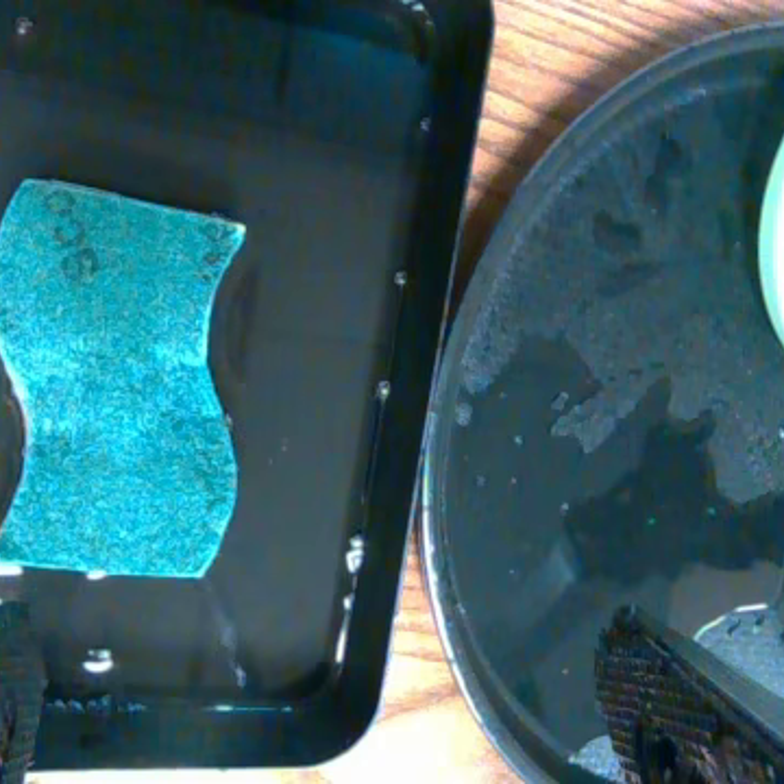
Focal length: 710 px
### How far the fingers are from the round tray at [599, 436] (cm)?
22.6 cm

### What about the wet rectangular black tray at [436, 327], within 12 cm of the jaw tips? Reply YES or NO.
NO

### How far is the green sponge at [116, 382] laterally from where the fingertips are (cm)?
left 6.9 cm

